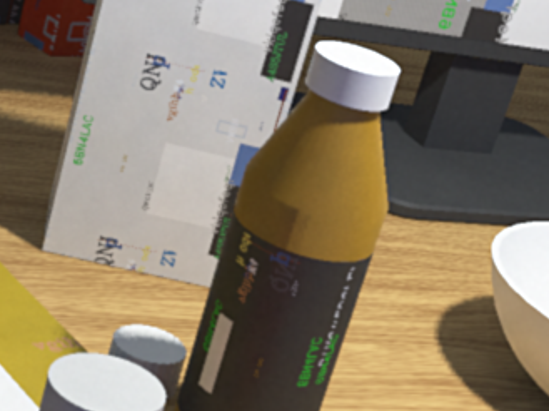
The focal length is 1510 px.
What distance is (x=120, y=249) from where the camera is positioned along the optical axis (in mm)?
694

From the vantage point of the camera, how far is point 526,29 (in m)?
0.943

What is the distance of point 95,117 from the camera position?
2.193ft

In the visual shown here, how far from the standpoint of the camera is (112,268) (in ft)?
2.286

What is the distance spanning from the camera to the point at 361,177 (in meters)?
0.520

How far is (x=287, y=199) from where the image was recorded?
1.695ft

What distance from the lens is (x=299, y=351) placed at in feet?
1.758

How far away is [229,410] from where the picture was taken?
1.789 feet
